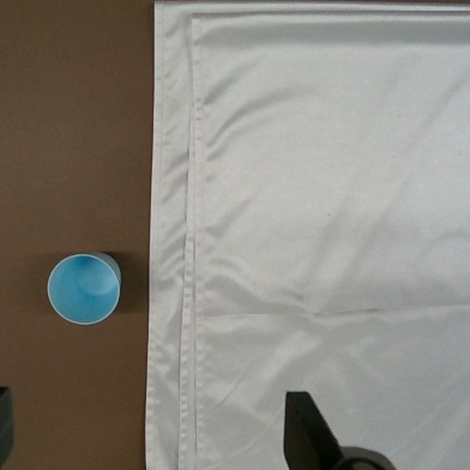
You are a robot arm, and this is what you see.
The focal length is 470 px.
the blue cup horizontal offset from tool tip: Left: 11 centimeters
approach-axis distance from the fingertips to the blue cup: 41 centimeters
